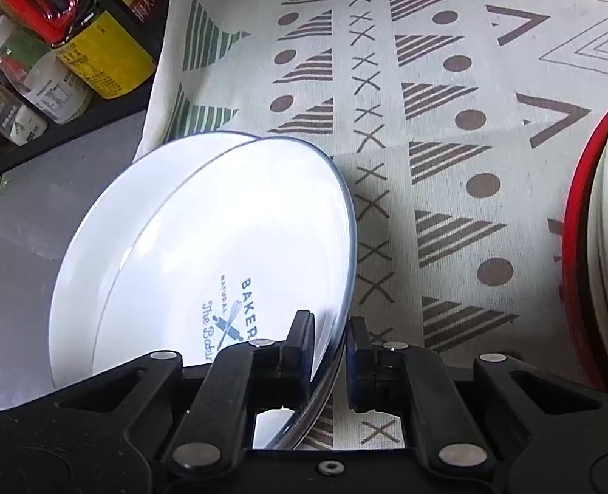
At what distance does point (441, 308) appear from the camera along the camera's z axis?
0.695 feet

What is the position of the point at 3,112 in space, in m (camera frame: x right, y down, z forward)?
(-0.316, -0.133, 0.380)

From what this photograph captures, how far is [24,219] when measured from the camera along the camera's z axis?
40.3 cm

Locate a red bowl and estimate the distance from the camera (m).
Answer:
[576,240], 0.124 m

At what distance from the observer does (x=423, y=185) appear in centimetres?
23.6

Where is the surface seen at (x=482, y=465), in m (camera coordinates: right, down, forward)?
(0.024, 0.031, 0.055)

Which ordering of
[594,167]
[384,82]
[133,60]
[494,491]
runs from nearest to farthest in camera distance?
[494,491]
[594,167]
[384,82]
[133,60]

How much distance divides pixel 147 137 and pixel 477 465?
0.314 m

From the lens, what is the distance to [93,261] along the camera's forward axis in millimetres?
237

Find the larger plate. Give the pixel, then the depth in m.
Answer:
[87, 240], 0.236 m

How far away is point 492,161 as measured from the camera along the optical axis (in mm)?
224

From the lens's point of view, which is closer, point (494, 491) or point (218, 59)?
point (494, 491)

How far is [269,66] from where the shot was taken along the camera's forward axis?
32.0 cm

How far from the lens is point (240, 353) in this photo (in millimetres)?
97

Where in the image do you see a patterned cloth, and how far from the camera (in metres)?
(440,69), 0.259 metres

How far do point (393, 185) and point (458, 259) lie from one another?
56mm

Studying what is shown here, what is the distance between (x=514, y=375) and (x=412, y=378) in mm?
21

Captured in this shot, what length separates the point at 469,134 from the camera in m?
0.235

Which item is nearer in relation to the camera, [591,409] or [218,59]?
[591,409]

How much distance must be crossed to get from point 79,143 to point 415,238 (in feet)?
1.130
